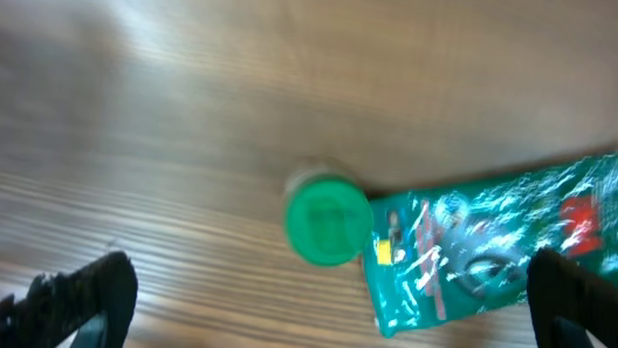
Q1. Teleop here, how wide is the round green lid at 328,215 so I can set the jaws? Measure in inches. No need to be exact. Write numbers in words.
A1. three inches

Q2. Can you tell how far the round green lid at 328,215 is from the camera? Measure in inches. No need to be exact. Write numbers in words.
A2. eleven inches

